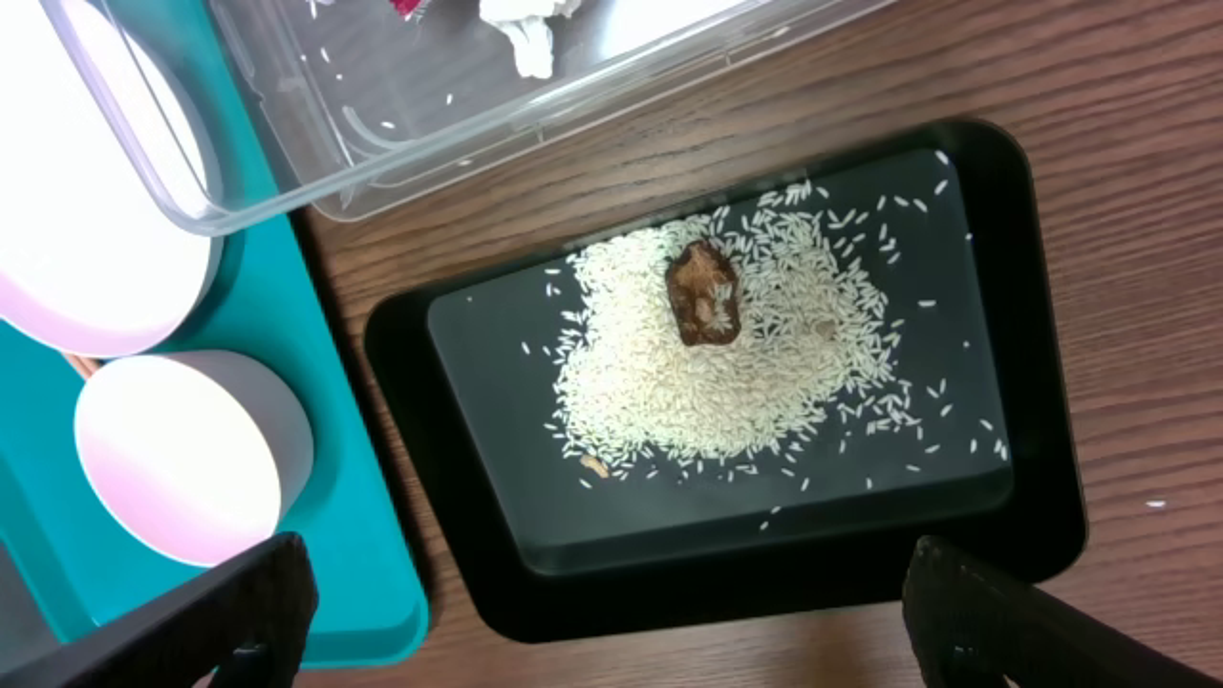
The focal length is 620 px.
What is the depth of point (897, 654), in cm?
31.6
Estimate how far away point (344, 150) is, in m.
0.289
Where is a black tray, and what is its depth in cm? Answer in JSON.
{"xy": [635, 555], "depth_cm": 32.8}
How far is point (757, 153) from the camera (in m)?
0.260
